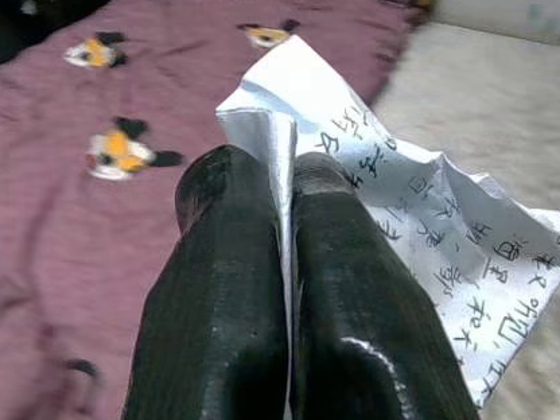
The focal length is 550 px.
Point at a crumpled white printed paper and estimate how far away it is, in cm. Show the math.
Position in the image: (400, 202)
Opposite edges: (277, 46), (535, 323)
Span in pixels = √((535 − 277)² + (323 − 46)²) = 379 px
True span ≈ 7.8 cm
Depth = focal length × true span / span in pixels = 550 × 7.8 / 379 = 11.3 cm
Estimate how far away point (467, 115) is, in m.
0.90
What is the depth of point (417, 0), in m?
1.17
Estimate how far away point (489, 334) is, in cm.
11.2
